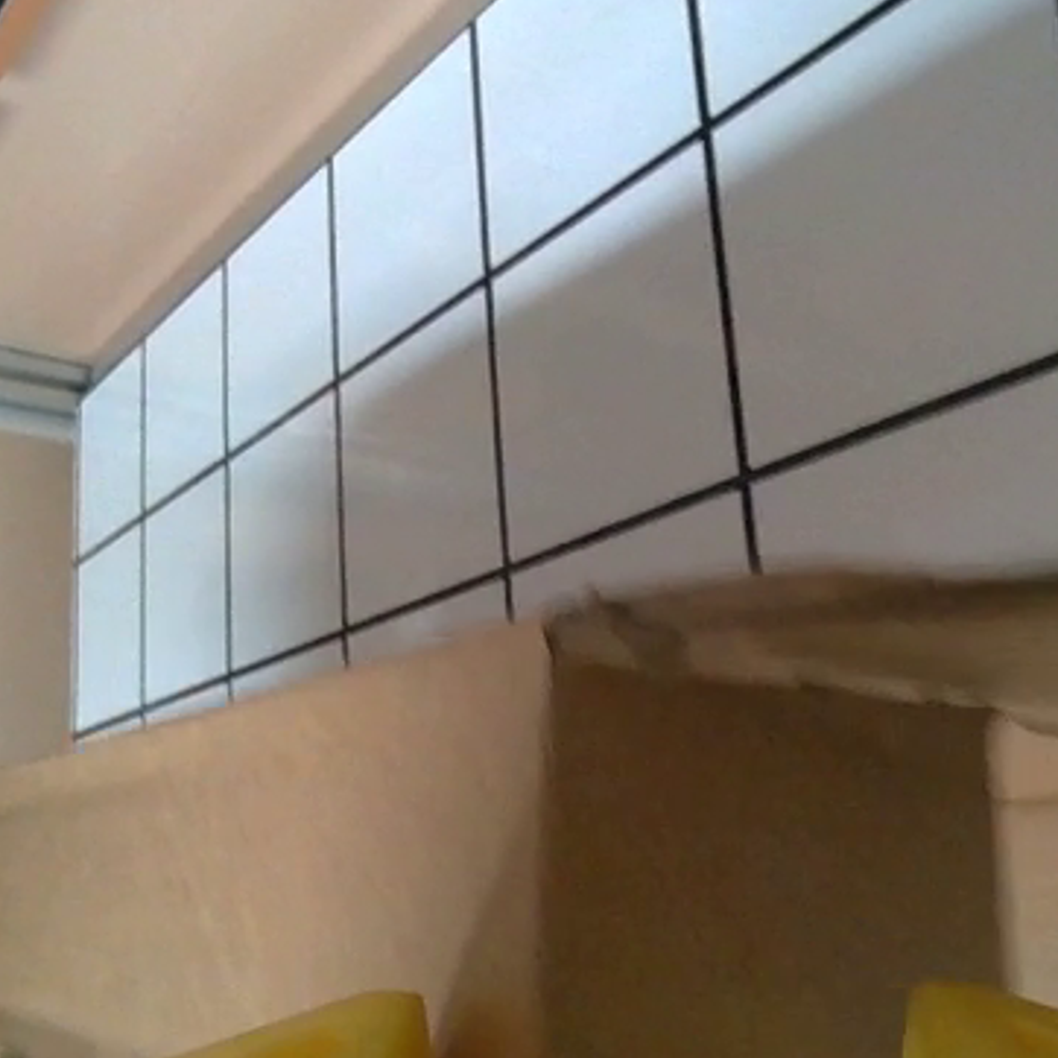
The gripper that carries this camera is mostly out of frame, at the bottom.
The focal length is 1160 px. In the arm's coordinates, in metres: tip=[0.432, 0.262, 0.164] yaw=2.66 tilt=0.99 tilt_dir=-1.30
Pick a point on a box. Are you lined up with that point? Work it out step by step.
Box: pixel (661, 840)
Going straight down, the gripper lands at: (670, 1052)
Error right in the image ≈ -0.001 m
Error up in the image ≈ 0.017 m
Image right, in the arm's axes = (cos(yaw), sin(yaw)) = (cos(2.66), sin(2.66)) = (-0.886, 0.463)
Image up, in the arm's axes = (-sin(yaw), cos(yaw)) = (-0.463, -0.886)
Move = error right × image right + error up × image up = -0.001 × (-0.886, 0.463) + 0.017 × (-0.463, -0.886) = (-0.007, -0.016) m
Goal = tip + move = (0.432, 0.262) + (-0.007, -0.016) = (0.425, 0.246) m
Length of the move = √((-0.007)² + (-0.016)²) = 0.017 m
Lined up (within 0.02 m)? 0.017 < 0.02, so yes
